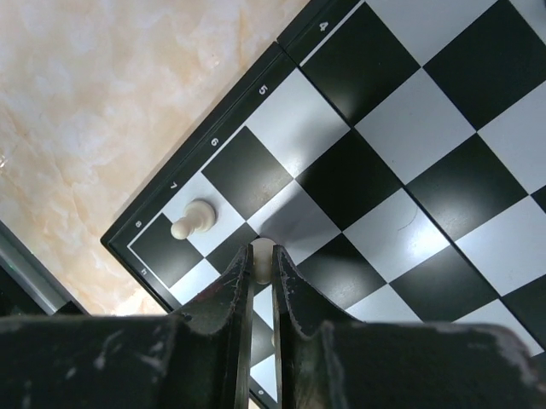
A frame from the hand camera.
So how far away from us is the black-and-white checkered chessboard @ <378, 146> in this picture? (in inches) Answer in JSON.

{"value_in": 5.3}

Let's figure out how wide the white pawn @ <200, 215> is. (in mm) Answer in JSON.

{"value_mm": 12}

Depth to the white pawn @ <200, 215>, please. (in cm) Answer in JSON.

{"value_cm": 15.6}

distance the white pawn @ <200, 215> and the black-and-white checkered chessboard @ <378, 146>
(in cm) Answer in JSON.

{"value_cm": 8.4}

